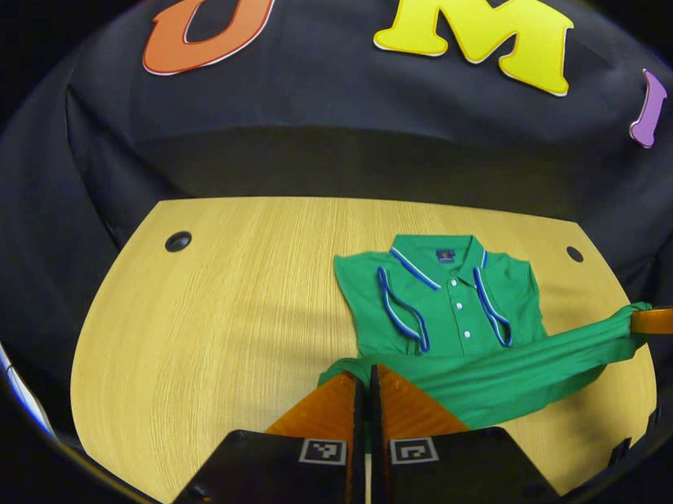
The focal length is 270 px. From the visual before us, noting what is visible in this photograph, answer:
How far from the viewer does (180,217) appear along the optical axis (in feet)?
1.674

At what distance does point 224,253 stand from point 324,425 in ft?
1.349

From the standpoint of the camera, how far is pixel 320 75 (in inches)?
11.51

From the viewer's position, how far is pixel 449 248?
1.361ft

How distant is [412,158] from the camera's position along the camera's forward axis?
41.2 cm

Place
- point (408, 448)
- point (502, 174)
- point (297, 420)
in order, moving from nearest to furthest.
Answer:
point (408, 448)
point (297, 420)
point (502, 174)

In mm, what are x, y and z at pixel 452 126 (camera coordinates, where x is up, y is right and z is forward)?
(236, 178, 345)

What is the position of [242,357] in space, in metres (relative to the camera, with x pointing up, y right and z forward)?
(-0.155, -0.129, 0.304)

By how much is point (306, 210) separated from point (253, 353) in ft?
1.038

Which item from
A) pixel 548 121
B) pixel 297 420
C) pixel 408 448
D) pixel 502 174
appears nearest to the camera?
pixel 408 448

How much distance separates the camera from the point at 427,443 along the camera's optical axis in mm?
61

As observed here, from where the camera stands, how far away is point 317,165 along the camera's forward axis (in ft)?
1.451

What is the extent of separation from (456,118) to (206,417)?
23.86 inches

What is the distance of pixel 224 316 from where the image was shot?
1.150ft

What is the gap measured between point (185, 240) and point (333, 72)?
42.6 centimetres

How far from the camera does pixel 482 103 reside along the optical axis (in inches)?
11.54

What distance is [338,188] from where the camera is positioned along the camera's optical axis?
1.607 ft

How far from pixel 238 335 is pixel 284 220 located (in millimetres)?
256

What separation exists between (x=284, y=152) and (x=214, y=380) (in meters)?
0.413

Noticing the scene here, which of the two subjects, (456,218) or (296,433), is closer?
(296,433)

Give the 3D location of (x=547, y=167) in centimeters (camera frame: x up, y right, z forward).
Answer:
(19.9, 40.2, 36.1)

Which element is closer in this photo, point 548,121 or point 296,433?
point 296,433

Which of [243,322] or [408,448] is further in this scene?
[243,322]
